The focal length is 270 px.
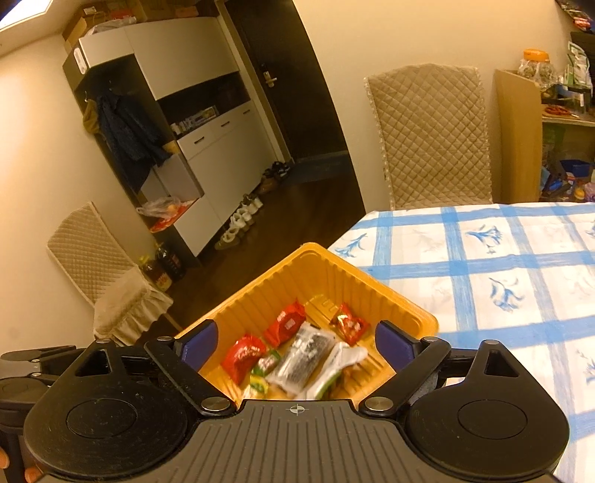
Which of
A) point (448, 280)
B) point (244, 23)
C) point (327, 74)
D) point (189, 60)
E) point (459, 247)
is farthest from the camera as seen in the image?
point (244, 23)

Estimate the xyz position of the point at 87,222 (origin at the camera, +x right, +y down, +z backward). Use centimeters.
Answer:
(-128.9, -21.1, -134.4)

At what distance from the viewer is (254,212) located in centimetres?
243.2

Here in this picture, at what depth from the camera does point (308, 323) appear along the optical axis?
33.4cm

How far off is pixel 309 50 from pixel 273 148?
1178 millimetres

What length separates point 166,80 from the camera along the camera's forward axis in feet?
5.41

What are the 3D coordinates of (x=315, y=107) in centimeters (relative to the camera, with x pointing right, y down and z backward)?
(18.5, -155.9, -260.4)

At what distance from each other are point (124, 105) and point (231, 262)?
1.44 meters

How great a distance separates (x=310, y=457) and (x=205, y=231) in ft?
7.18

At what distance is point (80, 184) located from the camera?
1.43 m

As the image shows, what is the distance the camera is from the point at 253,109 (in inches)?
103.07

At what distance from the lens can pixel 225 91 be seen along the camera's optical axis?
2.38 m

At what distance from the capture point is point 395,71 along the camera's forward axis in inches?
29.95

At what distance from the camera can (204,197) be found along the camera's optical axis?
2080mm

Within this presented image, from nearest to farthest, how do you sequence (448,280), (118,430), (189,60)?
(118,430) → (448,280) → (189,60)

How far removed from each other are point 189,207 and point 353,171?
1.48m

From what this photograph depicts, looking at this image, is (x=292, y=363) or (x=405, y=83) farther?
(x=405, y=83)

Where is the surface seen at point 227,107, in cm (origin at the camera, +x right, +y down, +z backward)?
(-69.4, -149.1, -243.0)

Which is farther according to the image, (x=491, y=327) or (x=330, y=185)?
(x=330, y=185)

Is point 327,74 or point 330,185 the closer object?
point 327,74

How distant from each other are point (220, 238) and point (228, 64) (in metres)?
1.79

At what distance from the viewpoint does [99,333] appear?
118.6cm

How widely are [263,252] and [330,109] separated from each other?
169.7 cm
